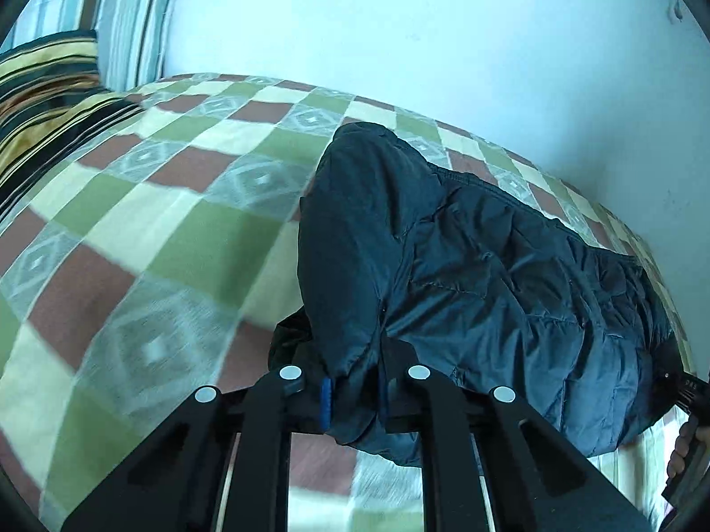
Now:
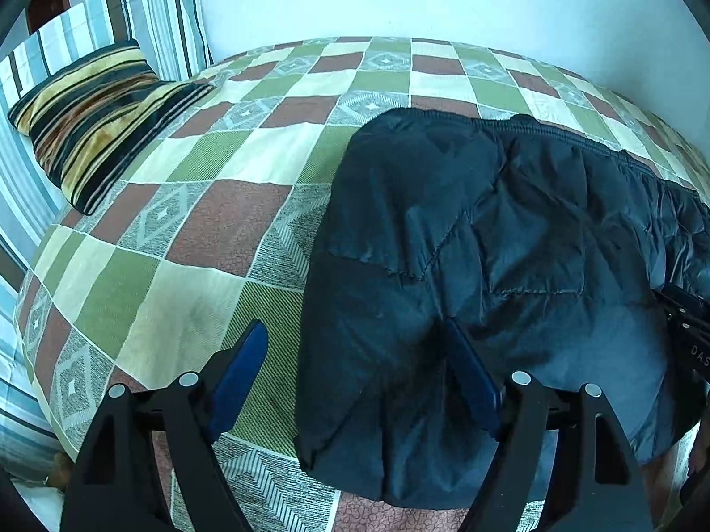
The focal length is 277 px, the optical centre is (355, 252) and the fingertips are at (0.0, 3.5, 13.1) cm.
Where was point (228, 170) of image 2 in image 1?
[94, 234]
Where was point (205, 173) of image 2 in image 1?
[79, 226]
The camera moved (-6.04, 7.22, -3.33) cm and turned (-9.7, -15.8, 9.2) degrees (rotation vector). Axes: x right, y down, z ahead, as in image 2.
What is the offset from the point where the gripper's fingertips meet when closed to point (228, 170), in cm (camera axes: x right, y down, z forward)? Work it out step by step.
Same point in image 1: (94, 234)
Lens distortion: too large to triangulate
Estimated depth ~ 27.5 cm
Right of the camera ~ -14.1 cm
Down from the camera ~ -9.0 cm
From the fingertips = (right, down, depth) - fingertips = (-14.1, -9.0, 27.5) - (0.0, 3.5, 13.1) = (-14.1, -12.5, 14.4) cm
Between the fingers? no
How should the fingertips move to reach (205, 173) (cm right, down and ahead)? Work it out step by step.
Same point in image 1: (79, 226)
Lens distortion: too large to triangulate
Estimated depth ~ 28.1 cm
Right of the camera ~ -17.6 cm
Down from the camera ~ -9.2 cm
From the fingertips = (right, down, depth) - fingertips = (-17.6, -9.2, 28.1) - (0.0, 3.5, 13.1) = (-17.6, -12.7, 15.0) cm
Between the fingers? no
